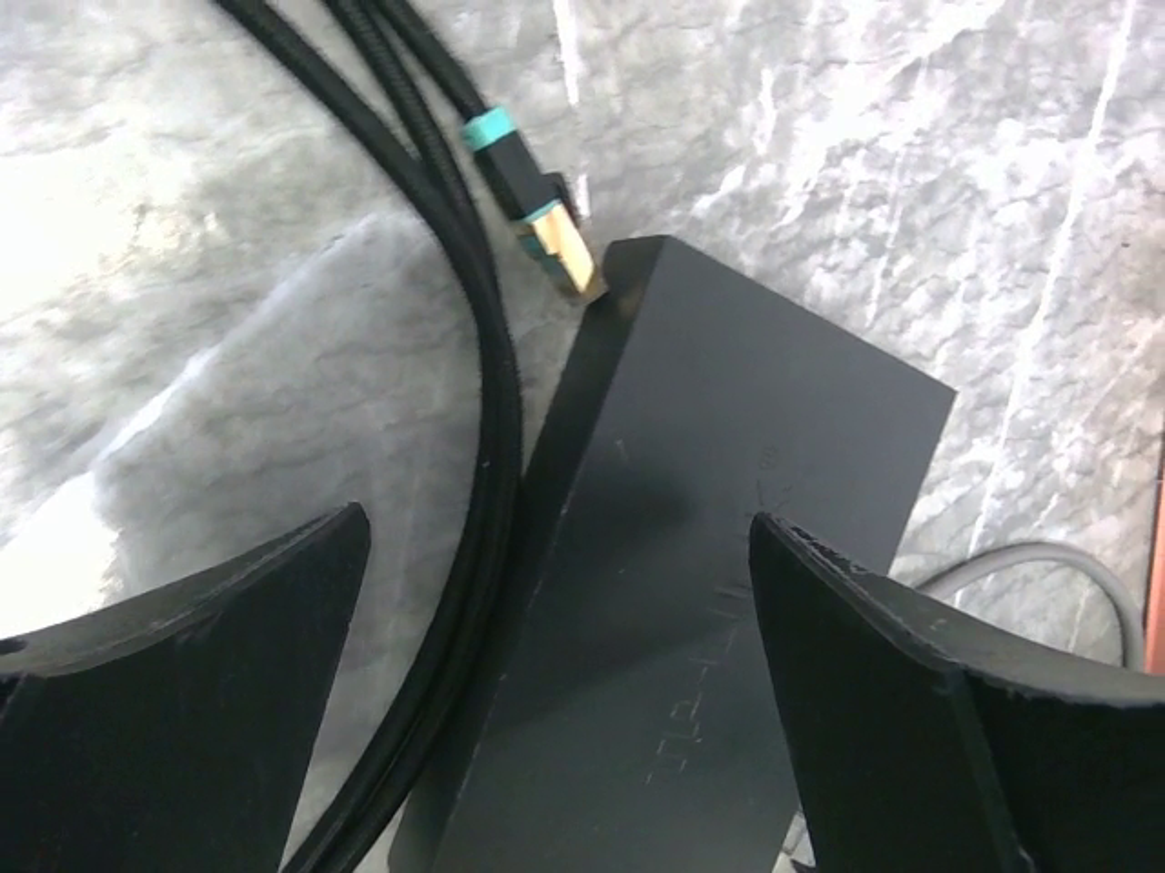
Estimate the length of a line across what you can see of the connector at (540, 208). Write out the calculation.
Actual span ≈ 4.3 cm
Opposite edges: (486, 114), (592, 298)
Apparent span = sqrt((592 - 486)^2 + (298 - 114)^2) = 212 px
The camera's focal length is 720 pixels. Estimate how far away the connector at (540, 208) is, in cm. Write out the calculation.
Distance from the camera = focal length * actual span / apparent span = 720 * 4.3 / 212 = 14.6 cm
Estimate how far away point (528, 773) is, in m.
0.154
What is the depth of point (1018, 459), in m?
0.244
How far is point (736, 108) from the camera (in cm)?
17.3
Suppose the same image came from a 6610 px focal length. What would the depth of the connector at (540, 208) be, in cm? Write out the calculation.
Distance from the camera = focal length * actual span / apparent span = 6610 * 4.3 / 212 = 134.1 cm
